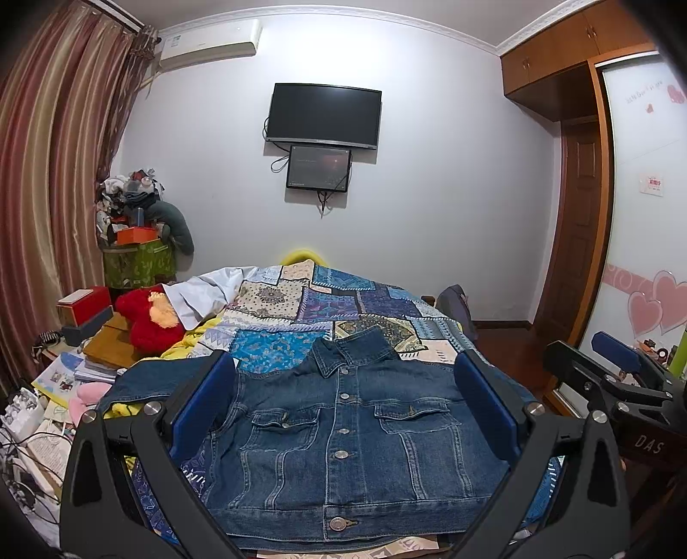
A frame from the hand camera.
the spot at (452, 424) depth value	0.3 metres
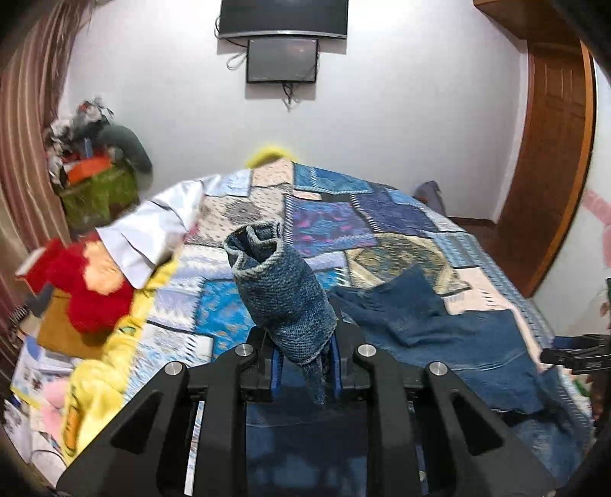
the spot at (196, 145) depth value	1.3 metres
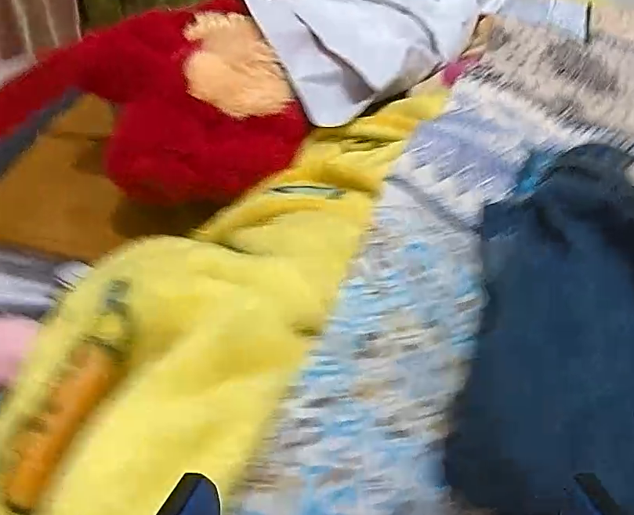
the spot at (554, 67) depth value	0.5 metres
